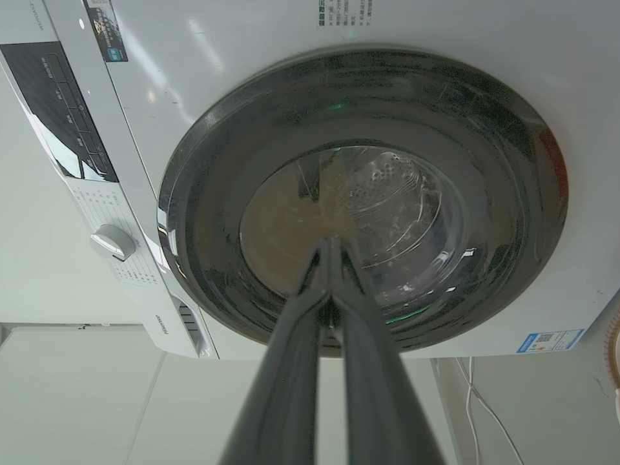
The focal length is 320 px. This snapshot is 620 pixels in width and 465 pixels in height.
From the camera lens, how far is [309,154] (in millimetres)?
365

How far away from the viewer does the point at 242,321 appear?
19.52 inches

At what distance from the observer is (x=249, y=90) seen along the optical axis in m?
0.300

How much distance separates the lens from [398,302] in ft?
1.666

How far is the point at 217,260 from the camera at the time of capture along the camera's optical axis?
0.425 metres

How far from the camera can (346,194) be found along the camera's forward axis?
17.54 inches

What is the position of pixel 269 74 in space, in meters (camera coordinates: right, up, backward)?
(-0.036, 0.140, -0.284)

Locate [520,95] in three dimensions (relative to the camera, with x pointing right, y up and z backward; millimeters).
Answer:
(208, 136, -301)

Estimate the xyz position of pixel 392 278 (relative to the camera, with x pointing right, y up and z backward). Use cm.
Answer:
(13.4, -7.5, -51.9)

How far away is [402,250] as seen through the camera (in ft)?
1.619

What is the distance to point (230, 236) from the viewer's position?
1.345 ft

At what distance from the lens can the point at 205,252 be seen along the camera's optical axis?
0.407 meters
